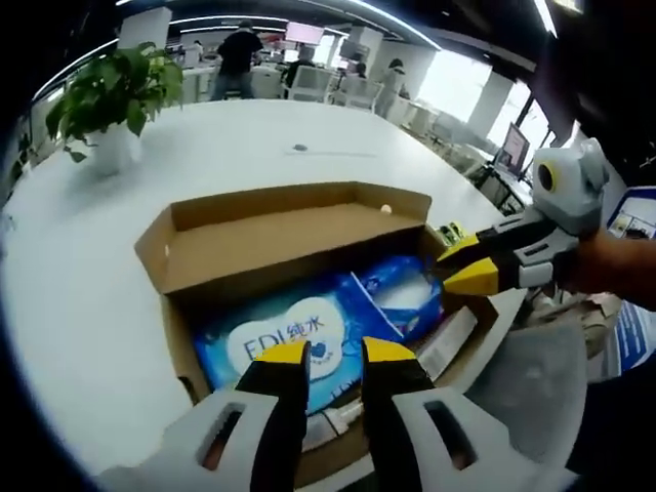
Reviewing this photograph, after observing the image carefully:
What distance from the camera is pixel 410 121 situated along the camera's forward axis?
4.04 m

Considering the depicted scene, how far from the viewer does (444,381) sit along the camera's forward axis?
13.9 centimetres

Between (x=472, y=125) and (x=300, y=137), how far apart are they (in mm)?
4904

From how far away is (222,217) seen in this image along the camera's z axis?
0.859 feet

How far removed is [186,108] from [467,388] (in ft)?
3.83

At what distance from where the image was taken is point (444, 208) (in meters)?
0.51

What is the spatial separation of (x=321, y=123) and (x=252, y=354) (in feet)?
2.50

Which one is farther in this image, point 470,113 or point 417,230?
point 470,113

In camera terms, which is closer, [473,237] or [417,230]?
[473,237]

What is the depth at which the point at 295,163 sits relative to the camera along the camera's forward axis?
45.0 centimetres

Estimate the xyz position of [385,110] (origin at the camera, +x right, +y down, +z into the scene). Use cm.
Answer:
(83.8, -226.7, 309.7)

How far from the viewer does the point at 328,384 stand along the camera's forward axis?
0.525 feet

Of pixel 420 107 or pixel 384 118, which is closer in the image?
pixel 384 118

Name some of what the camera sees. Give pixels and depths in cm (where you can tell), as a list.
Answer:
- potted plant (108, 103)
- grey mesh chair (533, 400)
- blue-and-white wipes pack (287, 338)
- brown cardboard shoe box (297, 241)
- white carton (446, 343): 18.0 cm

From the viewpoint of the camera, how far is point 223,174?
0.36 metres

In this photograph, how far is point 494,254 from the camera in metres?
0.15

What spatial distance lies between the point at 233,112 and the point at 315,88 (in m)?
2.04

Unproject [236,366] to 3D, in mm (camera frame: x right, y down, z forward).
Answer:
(-85, 103, 147)
